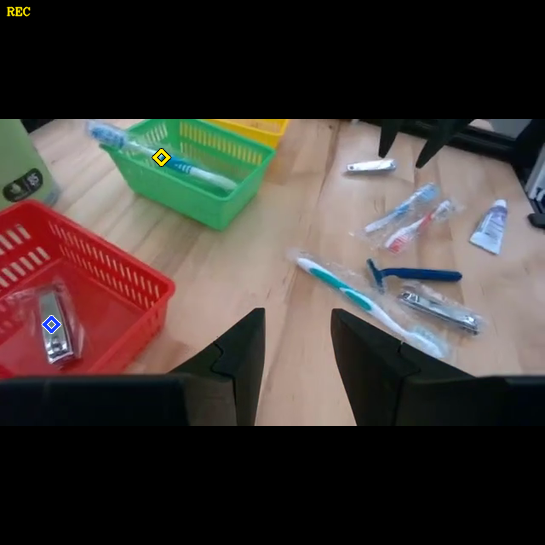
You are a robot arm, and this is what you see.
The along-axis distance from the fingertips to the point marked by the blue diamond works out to 8.5 centimeters.
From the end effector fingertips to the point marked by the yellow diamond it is 27.0 centimeters.
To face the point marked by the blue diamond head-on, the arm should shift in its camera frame down.
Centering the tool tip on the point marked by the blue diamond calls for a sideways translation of 18.1 centimeters left.
